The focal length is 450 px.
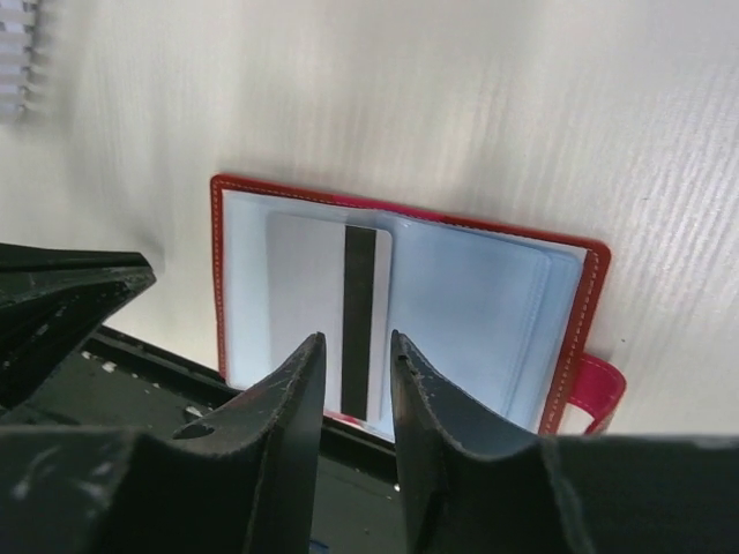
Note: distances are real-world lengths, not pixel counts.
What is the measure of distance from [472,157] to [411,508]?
0.114 m

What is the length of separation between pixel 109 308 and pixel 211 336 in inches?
1.90

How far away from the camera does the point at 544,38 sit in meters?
0.137

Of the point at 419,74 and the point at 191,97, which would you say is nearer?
the point at 419,74

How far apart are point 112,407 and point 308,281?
0.176 meters

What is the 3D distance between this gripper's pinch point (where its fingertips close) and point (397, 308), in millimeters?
35

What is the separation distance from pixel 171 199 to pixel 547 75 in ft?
0.544

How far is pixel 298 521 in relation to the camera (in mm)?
84

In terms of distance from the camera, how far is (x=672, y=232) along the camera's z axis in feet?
0.462

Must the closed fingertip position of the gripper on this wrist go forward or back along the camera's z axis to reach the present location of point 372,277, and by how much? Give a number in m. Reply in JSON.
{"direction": "forward", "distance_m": 0.030}

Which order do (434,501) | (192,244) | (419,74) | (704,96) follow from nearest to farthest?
(434,501)
(704,96)
(419,74)
(192,244)

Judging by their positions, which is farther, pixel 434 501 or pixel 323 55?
pixel 323 55

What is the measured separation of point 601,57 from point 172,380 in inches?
9.74

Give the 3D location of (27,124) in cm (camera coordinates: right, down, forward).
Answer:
(-17.5, -8.0, 22.8)

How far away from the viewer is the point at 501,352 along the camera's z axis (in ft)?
0.567

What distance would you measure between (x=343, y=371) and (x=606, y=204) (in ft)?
0.395

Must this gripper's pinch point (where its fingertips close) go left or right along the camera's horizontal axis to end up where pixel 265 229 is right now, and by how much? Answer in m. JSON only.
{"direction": "left", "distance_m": 0.040}

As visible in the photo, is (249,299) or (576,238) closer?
(576,238)

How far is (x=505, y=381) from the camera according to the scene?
0.175 meters

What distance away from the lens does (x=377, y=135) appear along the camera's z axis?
16.5 centimetres

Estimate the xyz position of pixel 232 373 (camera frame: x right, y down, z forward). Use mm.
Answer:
(-66, 45, 219)

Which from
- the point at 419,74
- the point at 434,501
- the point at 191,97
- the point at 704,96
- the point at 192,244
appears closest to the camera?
the point at 434,501

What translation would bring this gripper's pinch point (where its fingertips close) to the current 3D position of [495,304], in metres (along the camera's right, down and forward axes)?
(0.051, -0.012, 0.019)

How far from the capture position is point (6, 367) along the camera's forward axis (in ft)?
0.565

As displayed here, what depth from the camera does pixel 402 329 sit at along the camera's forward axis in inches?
7.15

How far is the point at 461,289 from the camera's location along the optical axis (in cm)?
17.0

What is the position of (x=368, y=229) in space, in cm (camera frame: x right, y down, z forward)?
(0.0, -2.0, 17.4)
